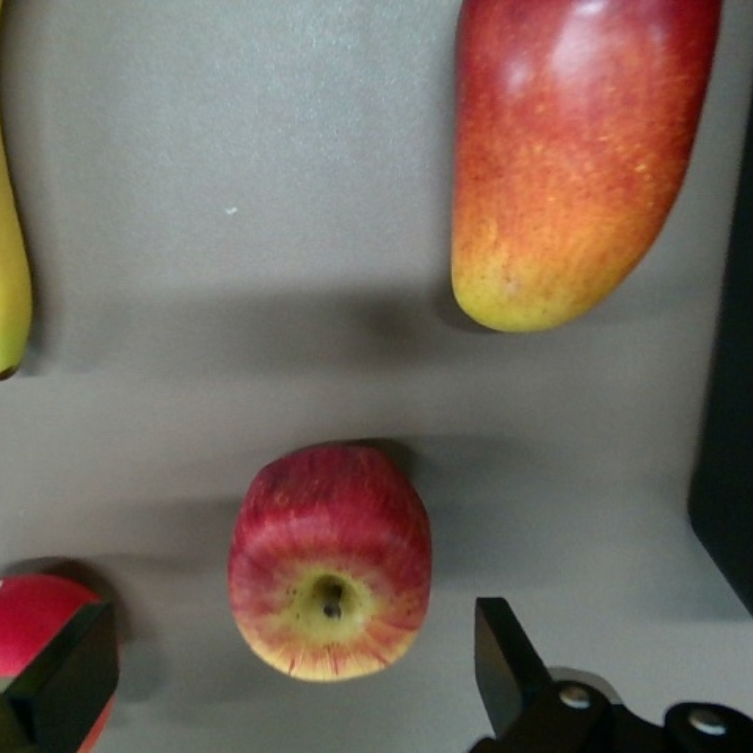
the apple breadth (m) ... 0.061
